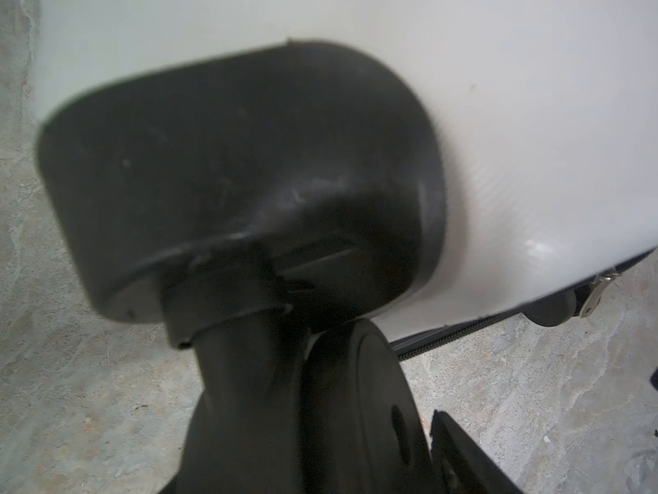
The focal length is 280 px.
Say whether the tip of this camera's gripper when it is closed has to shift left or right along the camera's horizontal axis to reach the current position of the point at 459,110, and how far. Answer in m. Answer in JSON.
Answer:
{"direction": "right", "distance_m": 0.021}

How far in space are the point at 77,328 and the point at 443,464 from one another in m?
0.297

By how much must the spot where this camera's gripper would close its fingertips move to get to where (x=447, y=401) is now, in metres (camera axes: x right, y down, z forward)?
(0.111, 0.085, 0.164)

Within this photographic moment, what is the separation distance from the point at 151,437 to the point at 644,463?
18.88 inches

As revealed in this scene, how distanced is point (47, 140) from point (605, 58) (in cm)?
10.5

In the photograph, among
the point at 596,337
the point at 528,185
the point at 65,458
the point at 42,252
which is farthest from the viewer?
the point at 596,337

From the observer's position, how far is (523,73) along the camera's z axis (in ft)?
0.179

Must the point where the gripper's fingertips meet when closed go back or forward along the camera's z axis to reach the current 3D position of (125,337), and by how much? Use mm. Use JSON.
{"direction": "forward", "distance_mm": 152}

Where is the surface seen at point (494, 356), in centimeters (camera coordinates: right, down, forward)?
(17.1, 10.6, 27.0)

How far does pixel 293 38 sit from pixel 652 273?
1.573ft

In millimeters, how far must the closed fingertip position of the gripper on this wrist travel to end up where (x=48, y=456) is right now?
274

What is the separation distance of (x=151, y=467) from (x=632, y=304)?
51.5cm

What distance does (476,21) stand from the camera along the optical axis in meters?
0.057

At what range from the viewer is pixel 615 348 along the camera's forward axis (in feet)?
0.938

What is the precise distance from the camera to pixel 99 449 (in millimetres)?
222

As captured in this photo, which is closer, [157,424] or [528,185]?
[528,185]

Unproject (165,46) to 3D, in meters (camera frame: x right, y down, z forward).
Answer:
(-0.031, -0.035, 0.056)

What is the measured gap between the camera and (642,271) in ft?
1.027

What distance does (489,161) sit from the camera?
0.052 meters

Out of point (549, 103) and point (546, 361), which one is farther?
point (546, 361)

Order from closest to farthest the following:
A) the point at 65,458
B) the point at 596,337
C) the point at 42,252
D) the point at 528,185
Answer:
1. the point at 528,185
2. the point at 65,458
3. the point at 42,252
4. the point at 596,337

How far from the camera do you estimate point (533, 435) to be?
0.255 meters

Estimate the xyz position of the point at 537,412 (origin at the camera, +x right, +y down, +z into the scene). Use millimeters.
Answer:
(212, 157, 261)

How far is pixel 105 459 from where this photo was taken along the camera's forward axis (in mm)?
220

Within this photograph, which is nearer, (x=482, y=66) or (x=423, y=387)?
(x=482, y=66)

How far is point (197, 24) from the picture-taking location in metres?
0.057
